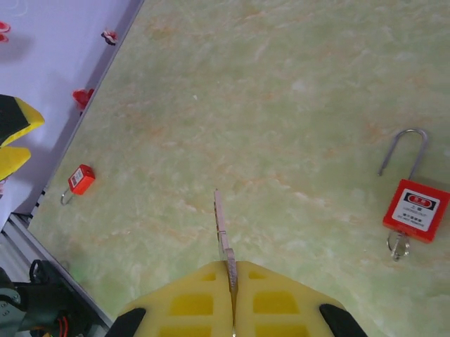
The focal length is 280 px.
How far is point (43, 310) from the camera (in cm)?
39.4
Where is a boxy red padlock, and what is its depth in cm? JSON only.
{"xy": [81, 178], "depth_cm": 50.5}
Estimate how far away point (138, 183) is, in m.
0.453
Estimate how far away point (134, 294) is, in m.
0.382
